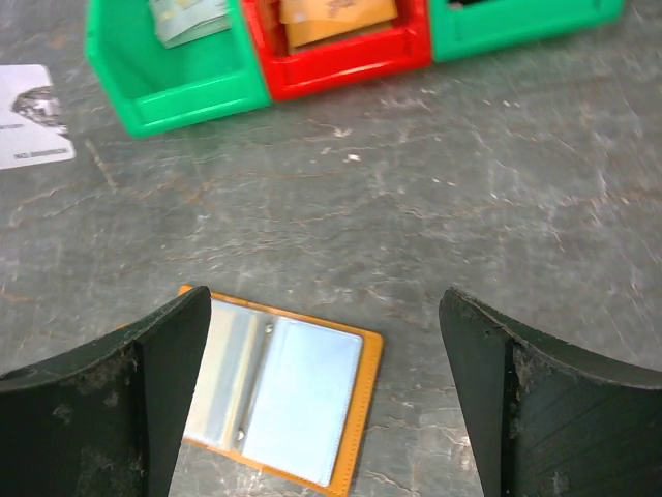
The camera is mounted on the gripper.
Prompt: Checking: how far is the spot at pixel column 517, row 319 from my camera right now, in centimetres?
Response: 25.6cm

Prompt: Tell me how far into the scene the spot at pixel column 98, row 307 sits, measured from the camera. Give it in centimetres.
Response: 32.6cm

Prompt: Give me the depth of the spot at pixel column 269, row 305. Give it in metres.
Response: 0.294m

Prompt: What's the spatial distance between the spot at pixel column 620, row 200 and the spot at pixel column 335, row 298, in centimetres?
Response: 19.7cm

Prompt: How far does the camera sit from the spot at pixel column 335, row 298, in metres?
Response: 0.285m

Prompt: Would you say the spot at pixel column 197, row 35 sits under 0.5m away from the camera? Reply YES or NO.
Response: YES

